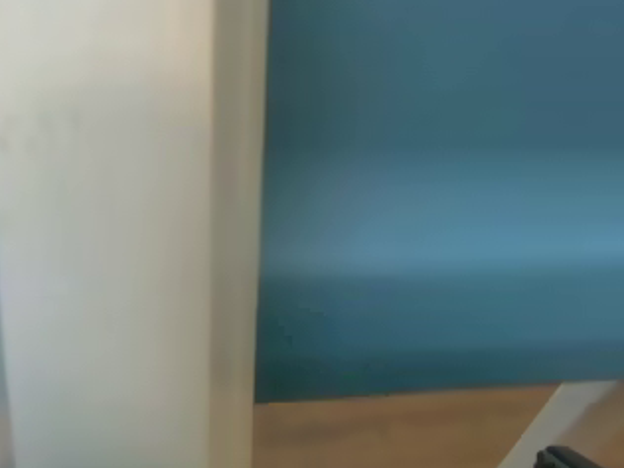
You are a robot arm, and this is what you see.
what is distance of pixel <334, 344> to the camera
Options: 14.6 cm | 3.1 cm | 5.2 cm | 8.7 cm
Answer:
8.7 cm
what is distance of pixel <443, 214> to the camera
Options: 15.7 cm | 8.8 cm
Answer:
8.8 cm
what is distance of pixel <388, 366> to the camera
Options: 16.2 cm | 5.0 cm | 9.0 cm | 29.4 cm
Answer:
9.0 cm
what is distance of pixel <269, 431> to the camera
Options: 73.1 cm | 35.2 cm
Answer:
35.2 cm
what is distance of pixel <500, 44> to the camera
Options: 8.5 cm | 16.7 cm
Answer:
8.5 cm
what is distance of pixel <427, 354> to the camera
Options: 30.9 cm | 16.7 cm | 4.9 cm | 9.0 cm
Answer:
9.0 cm
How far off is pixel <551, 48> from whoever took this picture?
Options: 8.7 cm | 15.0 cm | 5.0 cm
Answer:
8.7 cm
